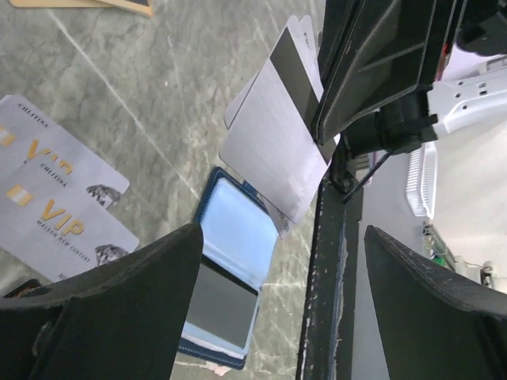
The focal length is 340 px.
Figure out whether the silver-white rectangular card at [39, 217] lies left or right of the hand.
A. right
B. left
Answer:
B
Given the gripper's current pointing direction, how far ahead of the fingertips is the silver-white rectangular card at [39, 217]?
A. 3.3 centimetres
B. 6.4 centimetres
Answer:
A
